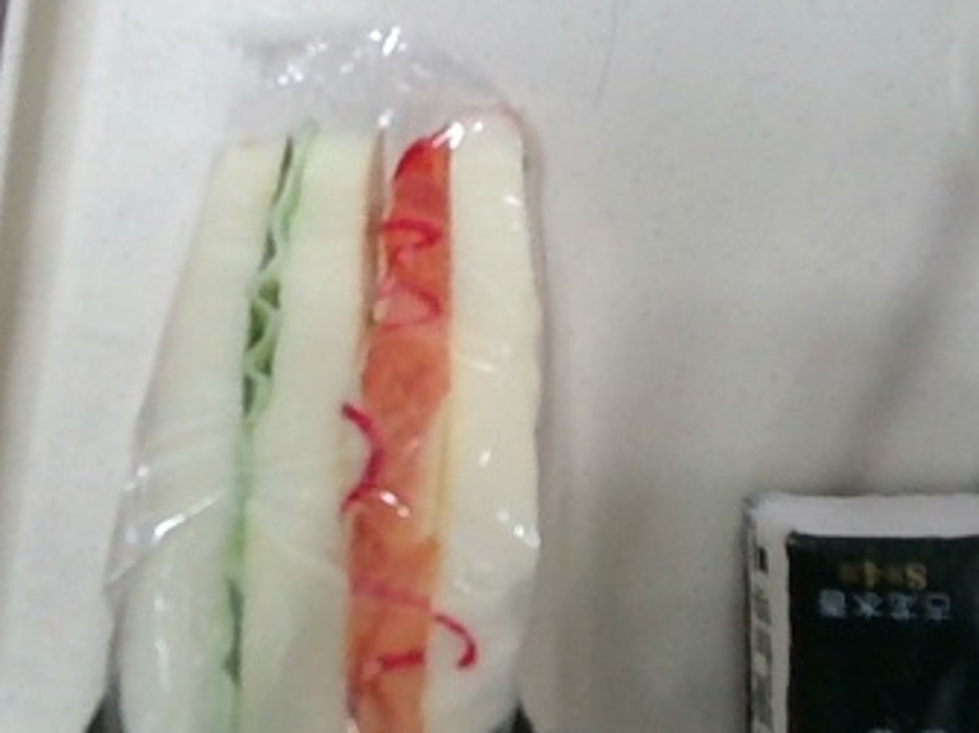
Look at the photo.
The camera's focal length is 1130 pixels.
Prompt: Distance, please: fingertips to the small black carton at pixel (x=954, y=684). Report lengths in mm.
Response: approx. 87 millimetres

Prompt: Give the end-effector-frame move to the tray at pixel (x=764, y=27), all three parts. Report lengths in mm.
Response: 67 millimetres right; 91 millimetres up; 34 millimetres forward

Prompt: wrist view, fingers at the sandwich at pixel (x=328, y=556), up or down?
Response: up

